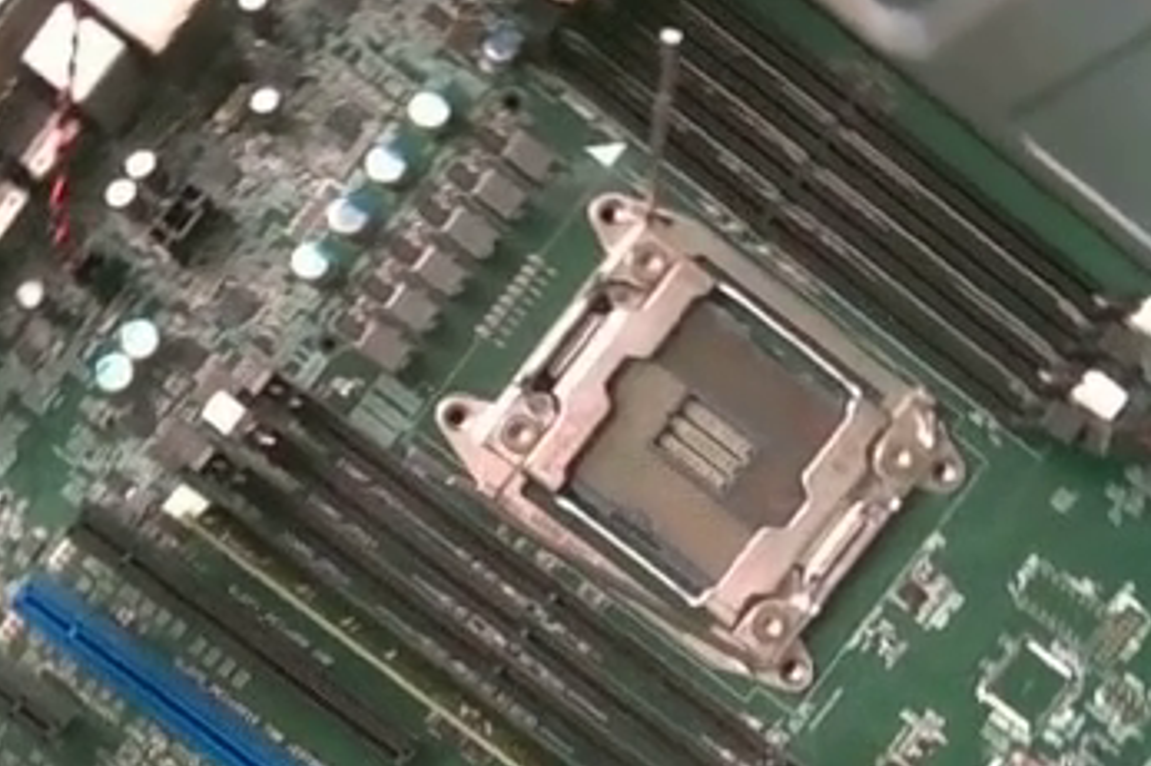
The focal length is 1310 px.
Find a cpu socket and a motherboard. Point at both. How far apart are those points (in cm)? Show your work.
Cpu socket: at (701, 442), depth ≈ 29.3 cm
Motherboard: at (539, 426), depth ≈ 28.8 cm
Difference in the image plane ≈ 3.7 cm
Depth difference = 29.3 - 28.8 = 0.5 cm
Distance = sqrt(difference in the image plane^2 + depth difference^2) = sqrt(3.7^2 + 0.5^2) = 3.7 cm
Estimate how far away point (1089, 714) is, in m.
0.30
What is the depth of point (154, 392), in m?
0.29
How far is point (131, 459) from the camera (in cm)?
29.3
